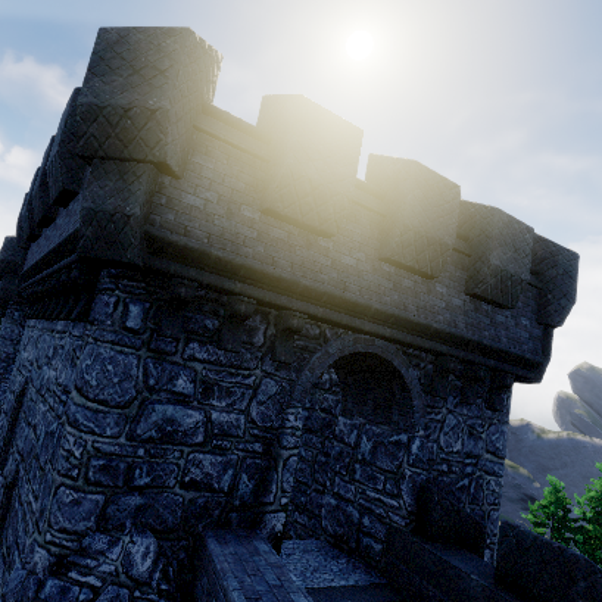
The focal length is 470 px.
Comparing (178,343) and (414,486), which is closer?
(178,343)

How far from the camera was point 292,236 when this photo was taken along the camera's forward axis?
7484 millimetres

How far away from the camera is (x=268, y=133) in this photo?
730cm

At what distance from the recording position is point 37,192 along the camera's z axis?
31.8ft

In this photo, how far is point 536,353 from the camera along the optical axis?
1158 centimetres

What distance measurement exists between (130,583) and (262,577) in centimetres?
180

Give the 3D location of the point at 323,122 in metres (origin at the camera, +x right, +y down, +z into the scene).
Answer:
(0.31, -2.75, 7.25)

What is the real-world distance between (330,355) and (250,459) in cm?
224

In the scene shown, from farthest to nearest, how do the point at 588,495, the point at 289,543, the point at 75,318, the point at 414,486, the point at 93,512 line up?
the point at 588,495
the point at 289,543
the point at 414,486
the point at 75,318
the point at 93,512

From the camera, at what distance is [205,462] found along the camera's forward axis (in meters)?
7.02

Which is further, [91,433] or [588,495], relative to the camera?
[588,495]

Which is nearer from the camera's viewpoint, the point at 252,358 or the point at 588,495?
the point at 252,358

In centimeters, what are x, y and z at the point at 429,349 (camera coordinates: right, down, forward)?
(244, 92, 951)

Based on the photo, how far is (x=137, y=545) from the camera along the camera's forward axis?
243 inches

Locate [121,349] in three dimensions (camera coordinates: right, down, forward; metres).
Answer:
(-2.50, 0.66, 6.31)

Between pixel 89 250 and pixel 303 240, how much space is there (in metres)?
3.30

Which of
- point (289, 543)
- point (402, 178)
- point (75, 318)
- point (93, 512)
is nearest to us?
point (93, 512)

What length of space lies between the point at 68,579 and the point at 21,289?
34.9ft

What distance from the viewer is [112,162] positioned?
6.01 metres

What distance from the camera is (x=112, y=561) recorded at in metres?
5.93

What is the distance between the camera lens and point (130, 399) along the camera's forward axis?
20.8 feet

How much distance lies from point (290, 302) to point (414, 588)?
18.1 feet

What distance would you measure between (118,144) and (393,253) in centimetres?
485
